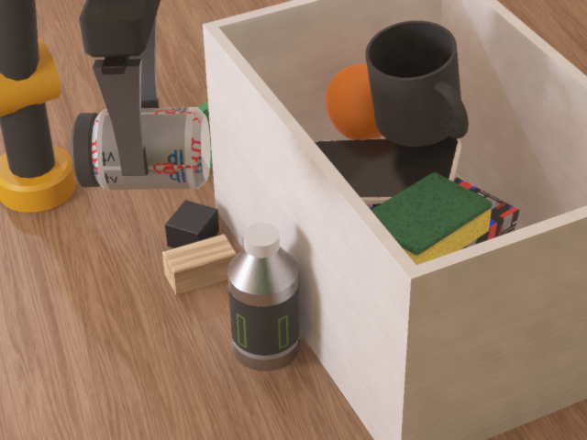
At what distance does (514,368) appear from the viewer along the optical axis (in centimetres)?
102.8

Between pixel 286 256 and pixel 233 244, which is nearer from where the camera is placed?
pixel 286 256

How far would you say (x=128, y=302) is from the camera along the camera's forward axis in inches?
47.43

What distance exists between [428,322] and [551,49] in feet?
1.042

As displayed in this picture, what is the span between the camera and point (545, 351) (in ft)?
3.393

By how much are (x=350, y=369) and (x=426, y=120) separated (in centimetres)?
22.8

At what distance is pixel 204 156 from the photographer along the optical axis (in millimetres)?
944

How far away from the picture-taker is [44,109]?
126.3cm

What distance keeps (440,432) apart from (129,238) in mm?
400

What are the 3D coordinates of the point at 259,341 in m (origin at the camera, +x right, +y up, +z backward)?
(-0.030, -0.106, -1.111)

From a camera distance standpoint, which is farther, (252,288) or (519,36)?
(519,36)

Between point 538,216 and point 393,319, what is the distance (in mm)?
315

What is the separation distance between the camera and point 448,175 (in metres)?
1.141

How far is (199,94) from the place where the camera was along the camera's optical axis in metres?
1.463

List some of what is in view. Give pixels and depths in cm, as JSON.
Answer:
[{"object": "jar", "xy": [163, 144], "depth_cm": 92.5}, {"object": "sponge", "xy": [435, 217], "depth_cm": 105.7}]

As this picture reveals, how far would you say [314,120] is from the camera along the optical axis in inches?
50.43

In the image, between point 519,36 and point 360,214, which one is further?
point 519,36

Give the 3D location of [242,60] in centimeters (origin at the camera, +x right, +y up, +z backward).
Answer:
(-4.5, 14.0, -111.9)
